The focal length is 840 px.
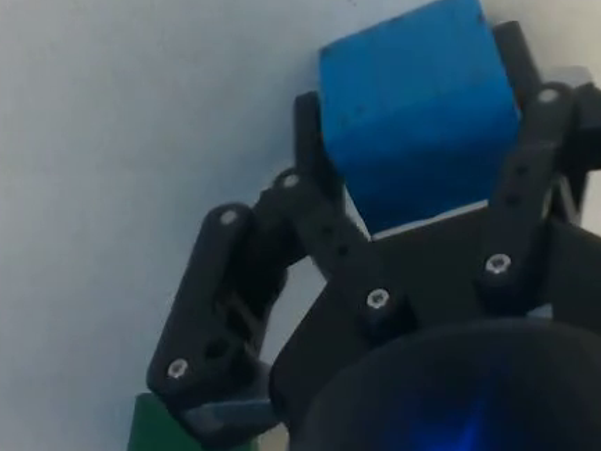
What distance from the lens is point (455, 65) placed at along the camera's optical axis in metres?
0.213

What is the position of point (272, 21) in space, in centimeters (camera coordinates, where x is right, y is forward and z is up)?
(-0.8, 24.9, 6.0)

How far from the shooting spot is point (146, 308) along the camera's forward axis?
0.329 m

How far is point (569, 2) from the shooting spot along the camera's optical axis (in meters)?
0.245

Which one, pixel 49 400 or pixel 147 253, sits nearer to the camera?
pixel 147 253

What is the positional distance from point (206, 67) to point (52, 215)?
83 millimetres

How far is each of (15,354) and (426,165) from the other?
0.679 feet

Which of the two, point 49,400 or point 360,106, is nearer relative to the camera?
point 360,106

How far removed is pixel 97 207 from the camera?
296 mm

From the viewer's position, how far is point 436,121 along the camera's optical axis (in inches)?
8.25

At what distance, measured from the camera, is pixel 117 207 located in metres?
0.296

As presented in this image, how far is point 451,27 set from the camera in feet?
0.747

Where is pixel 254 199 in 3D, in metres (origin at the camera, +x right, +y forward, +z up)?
(-0.016, 0.293, 0.009)

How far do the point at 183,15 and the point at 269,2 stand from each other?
0.026 m

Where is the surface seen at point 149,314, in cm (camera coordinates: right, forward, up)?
(-5.9, 33.0, -3.5)

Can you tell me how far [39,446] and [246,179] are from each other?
0.180 m

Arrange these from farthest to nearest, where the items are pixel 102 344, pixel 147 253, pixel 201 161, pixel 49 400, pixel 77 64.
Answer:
pixel 49 400, pixel 102 344, pixel 147 253, pixel 201 161, pixel 77 64

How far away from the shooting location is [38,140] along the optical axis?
27.8 cm

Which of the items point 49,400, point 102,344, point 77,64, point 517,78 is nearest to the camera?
point 517,78

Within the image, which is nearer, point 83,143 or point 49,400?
point 83,143

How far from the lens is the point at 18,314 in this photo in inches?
13.02

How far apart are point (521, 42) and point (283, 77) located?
0.076m

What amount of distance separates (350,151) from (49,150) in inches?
4.54
